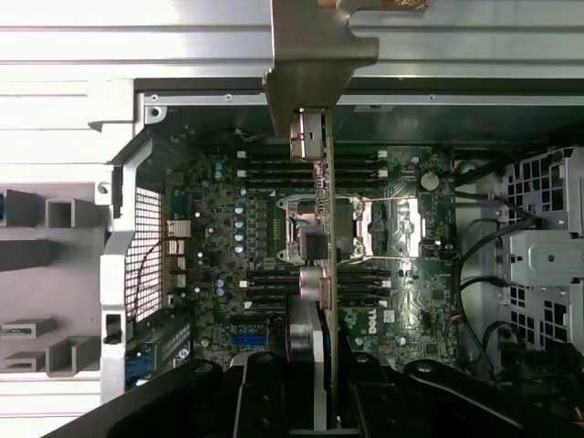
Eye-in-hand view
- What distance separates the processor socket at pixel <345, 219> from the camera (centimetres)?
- 38.5 cm.
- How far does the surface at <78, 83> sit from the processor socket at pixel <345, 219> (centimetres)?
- 34.4 cm.
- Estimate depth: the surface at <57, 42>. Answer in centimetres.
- 41.3 cm.
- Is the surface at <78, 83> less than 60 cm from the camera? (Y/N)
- Y.
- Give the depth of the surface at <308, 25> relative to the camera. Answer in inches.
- 3.6 in.
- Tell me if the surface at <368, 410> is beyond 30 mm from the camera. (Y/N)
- Y.
